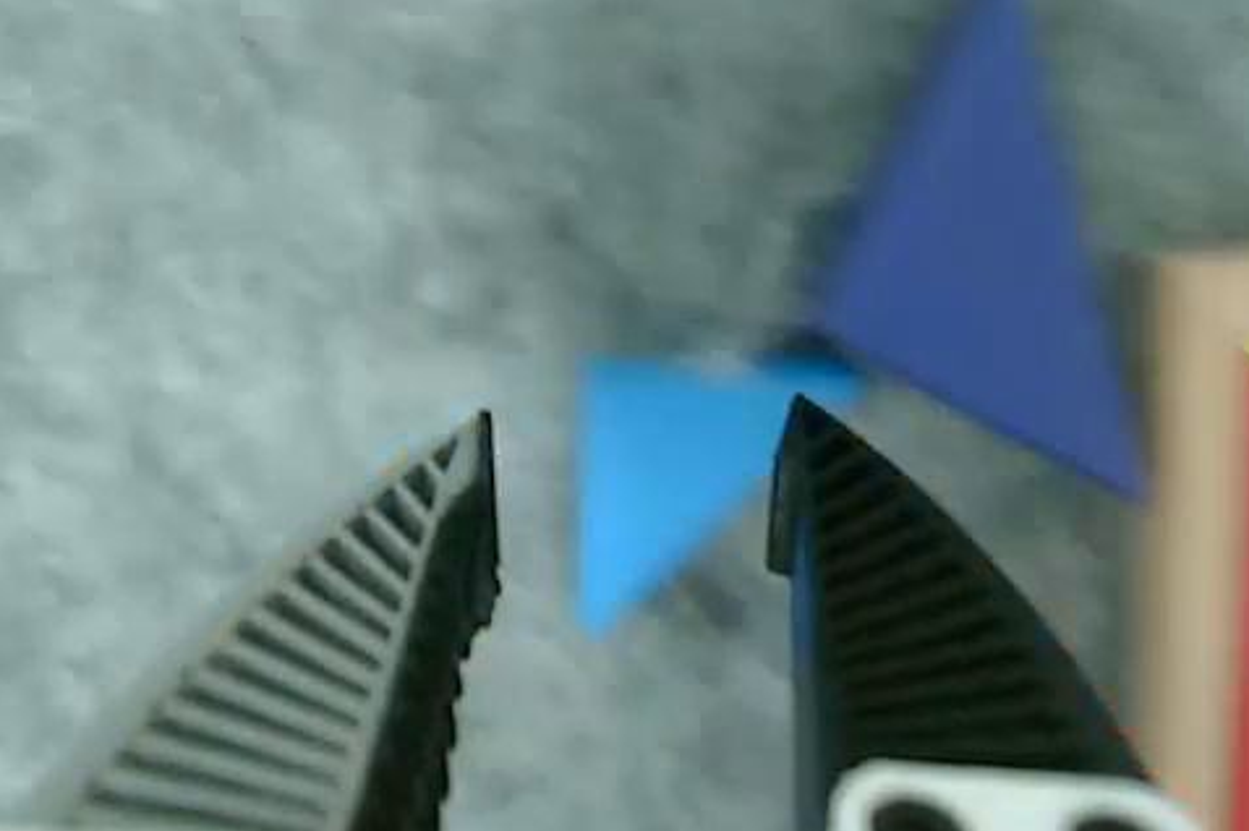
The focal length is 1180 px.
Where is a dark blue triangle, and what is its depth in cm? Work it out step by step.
Pixel: (962, 280)
Opposite edges: (820, 296), (1078, 230)
Size in the image = sqrt((1078 - 820)**2 + (296 - 230)**2) = 266 px
Actual size ~ 3.1 cm
Depth = focal length * actual size / size in the image = 1180 * 3.1 / 266 = 13.8 cm
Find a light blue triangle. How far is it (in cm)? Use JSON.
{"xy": [678, 437], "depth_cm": 14.9}
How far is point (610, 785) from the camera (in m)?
0.164
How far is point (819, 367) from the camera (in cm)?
15.0
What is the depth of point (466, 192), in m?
0.144
